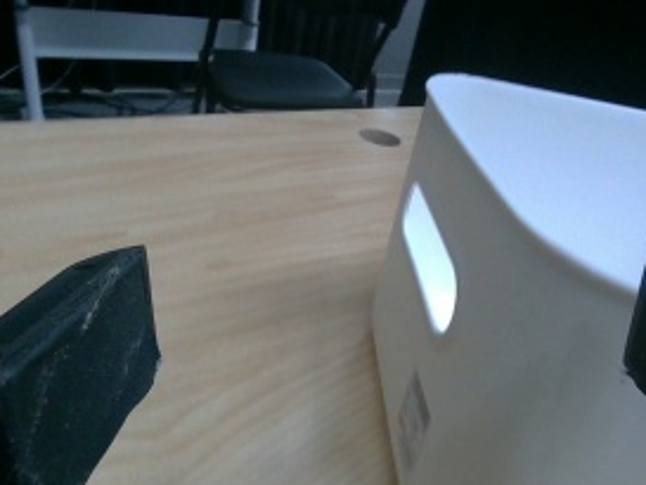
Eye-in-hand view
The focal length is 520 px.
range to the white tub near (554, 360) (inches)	4.6
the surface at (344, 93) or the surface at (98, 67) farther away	surface at (98, 67)
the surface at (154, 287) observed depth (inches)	12.1
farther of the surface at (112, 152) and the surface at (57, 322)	surface at (112, 152)
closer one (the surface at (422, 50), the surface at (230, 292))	surface at (230, 292)
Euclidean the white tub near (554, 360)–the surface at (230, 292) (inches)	9.0
